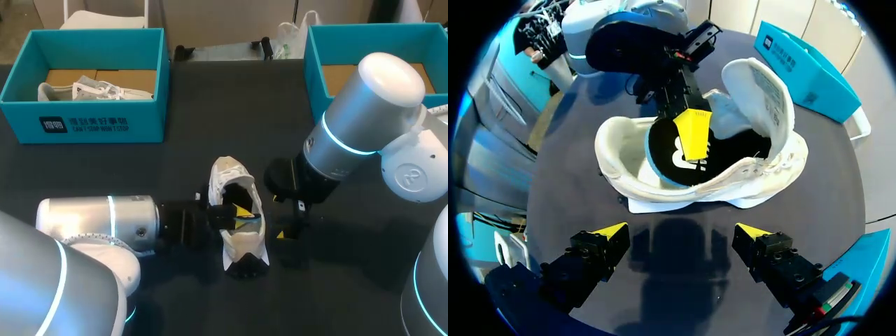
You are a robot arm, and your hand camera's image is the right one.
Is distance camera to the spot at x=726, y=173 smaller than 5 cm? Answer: Nope.
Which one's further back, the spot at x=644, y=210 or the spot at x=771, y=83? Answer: spot at x=644, y=210
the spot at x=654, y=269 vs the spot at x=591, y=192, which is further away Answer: spot at x=591, y=192
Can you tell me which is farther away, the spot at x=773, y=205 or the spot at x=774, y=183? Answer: spot at x=773, y=205
